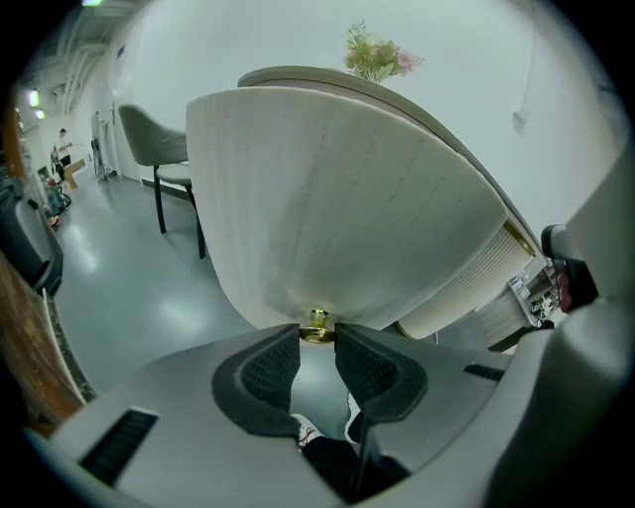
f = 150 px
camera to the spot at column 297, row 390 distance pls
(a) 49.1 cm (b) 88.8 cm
a
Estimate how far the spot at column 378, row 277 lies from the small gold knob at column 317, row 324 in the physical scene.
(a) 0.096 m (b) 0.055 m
b
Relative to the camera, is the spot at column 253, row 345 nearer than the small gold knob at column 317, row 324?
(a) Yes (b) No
a
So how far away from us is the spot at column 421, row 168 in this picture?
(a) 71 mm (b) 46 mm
b
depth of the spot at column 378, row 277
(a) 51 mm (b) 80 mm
b
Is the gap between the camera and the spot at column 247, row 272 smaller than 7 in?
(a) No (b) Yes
b
